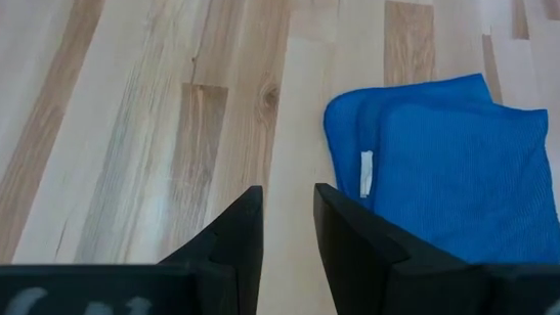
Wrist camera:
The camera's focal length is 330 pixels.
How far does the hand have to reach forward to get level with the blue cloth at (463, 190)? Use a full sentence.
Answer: The approach-axis offset between the TCP and the blue cloth at (463, 190) is 4.8 in.
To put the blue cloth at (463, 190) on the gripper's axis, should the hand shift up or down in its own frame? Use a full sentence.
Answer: In the end effector's frame, the vertical direction toward the blue cloth at (463, 190) is down.
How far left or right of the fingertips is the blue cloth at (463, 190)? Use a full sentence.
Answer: I need to move sideways to line up with the blue cloth at (463, 190), and the move is 5.7 in right.
